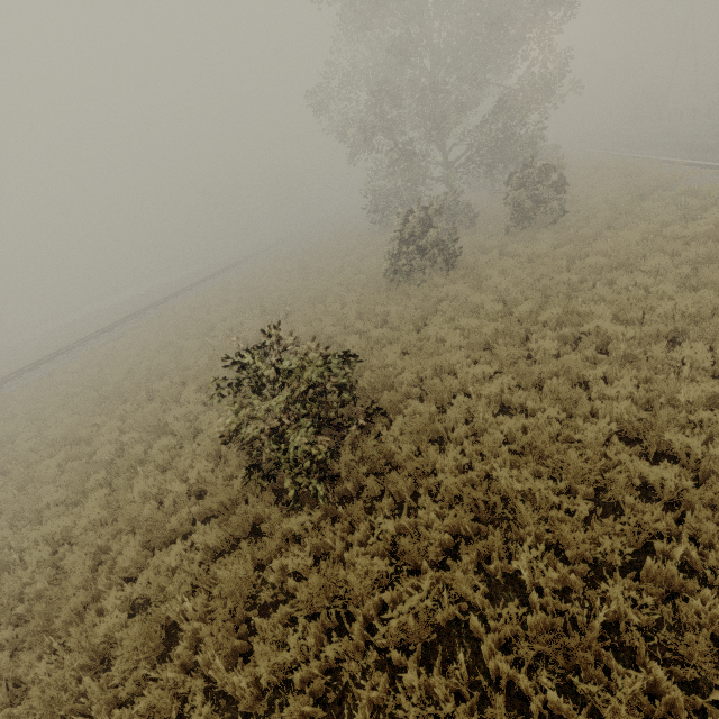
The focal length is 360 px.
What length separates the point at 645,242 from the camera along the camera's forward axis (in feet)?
38.5

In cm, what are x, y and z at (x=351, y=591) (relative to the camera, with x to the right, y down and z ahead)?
(-11, 300, 464)

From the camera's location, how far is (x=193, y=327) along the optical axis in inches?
827

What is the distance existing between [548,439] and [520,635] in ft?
8.85

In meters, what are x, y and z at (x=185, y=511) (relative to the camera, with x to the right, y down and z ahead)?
(-3.37, 2.96, 6.98)

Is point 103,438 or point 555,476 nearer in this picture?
point 555,476

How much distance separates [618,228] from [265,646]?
56.2ft

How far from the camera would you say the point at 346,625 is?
4.36 m

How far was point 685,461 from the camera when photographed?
4.98 meters

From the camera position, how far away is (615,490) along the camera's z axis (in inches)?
189

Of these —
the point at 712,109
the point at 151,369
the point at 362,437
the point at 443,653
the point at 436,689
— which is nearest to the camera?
the point at 436,689

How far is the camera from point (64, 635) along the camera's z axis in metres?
5.57

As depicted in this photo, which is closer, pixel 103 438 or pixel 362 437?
pixel 362 437

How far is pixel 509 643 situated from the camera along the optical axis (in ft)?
13.1

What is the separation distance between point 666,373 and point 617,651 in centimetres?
506

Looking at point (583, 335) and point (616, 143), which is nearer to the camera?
point (583, 335)

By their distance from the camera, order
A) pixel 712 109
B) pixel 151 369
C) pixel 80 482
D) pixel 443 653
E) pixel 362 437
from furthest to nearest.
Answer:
pixel 712 109, pixel 151 369, pixel 80 482, pixel 362 437, pixel 443 653

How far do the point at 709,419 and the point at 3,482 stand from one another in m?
17.1

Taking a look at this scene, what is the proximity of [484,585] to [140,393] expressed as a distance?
13.6 m

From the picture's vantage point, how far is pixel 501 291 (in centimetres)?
1210

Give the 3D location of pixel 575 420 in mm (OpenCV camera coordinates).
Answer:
(3600, 1019, 5984)

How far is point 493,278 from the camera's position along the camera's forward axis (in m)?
12.2
